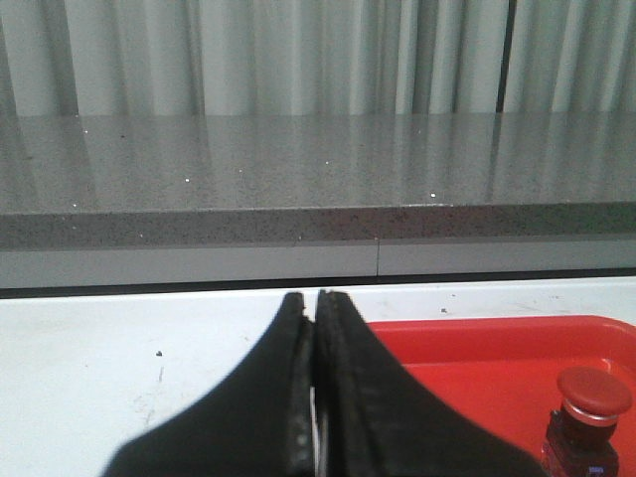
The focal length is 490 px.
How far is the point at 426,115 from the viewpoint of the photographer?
109.3cm

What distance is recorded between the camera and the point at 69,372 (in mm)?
411

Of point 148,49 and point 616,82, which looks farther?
point 616,82

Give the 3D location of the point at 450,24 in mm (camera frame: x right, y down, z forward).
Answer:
(282, -411, 1049)

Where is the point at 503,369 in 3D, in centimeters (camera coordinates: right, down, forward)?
(15.3, 12.7, 40.7)

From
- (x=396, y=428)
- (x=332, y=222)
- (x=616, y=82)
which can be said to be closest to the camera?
(x=396, y=428)

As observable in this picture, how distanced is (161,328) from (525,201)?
1.317 feet

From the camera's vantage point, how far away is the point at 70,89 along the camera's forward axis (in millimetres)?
1037

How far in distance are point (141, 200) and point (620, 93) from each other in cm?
113.3

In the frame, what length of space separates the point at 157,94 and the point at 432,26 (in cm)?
61.1

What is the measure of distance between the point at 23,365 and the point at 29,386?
0.034 m

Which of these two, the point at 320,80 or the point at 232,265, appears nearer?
the point at 232,265

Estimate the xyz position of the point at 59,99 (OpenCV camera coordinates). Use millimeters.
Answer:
(-548, -246, 1038)

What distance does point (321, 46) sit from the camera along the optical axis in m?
1.077

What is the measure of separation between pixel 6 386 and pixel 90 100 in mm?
764

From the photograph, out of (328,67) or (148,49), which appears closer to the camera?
(148,49)

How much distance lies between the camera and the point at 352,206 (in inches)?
20.43

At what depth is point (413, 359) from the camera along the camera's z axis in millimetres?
412

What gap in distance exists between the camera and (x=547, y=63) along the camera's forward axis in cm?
112.4

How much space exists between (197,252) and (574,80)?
1007 mm

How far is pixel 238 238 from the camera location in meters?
0.522

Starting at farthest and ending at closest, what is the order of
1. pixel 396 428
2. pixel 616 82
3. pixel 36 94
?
pixel 616 82 > pixel 36 94 > pixel 396 428

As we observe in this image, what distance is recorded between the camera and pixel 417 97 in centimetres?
113.0
